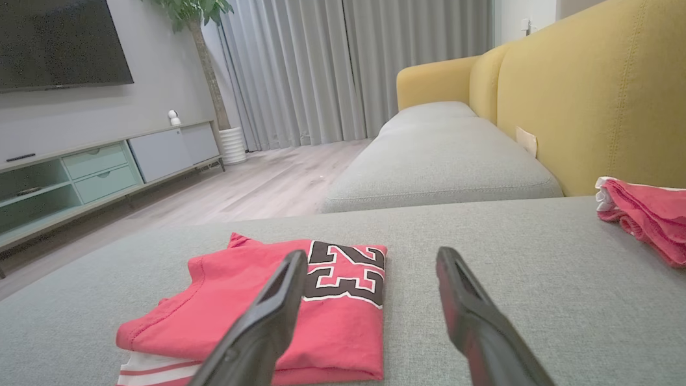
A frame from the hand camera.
From the viewpoint of this photo, the point at (235, 183) is 108.7 inches away.
For the garment at (325, 341) versus the point at (447, 240), the deeper object is the point at (447, 240).
The distance between the lens and the point at (41, 17) is 85.2 inches.
The distance of the garment at (325, 341) from the point at (41, 17) is about 116.5 inches.
